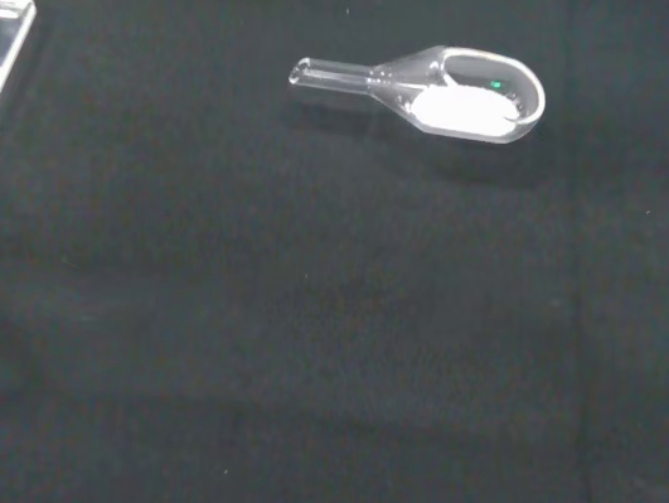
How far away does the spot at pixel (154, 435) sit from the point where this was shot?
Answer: Around 10.5 in
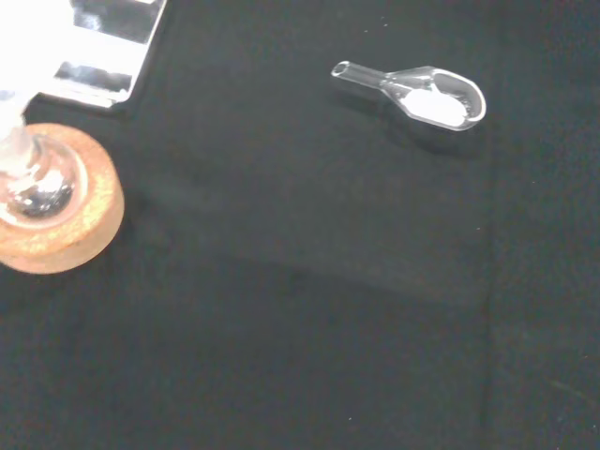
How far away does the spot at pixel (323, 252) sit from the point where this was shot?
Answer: Around 13.7 in
